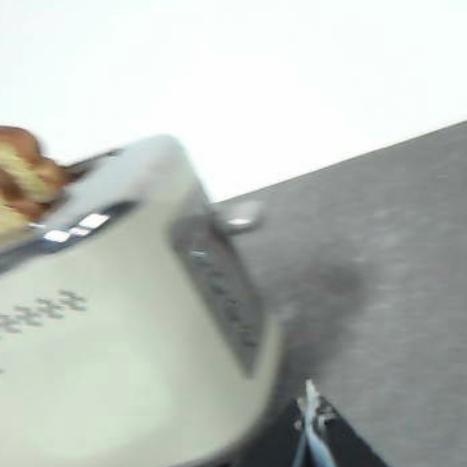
(1) How far ahead of the fingertips, along the gripper's axis, is the toaster?
Solution: about 6.8in
(2) can u tell if the toaster is left or right of gripper
Solution: left
(3) Can you tell me the distance from the gripper's fingers to the bread seen at (11, 147)?
Solution: about 12.7in
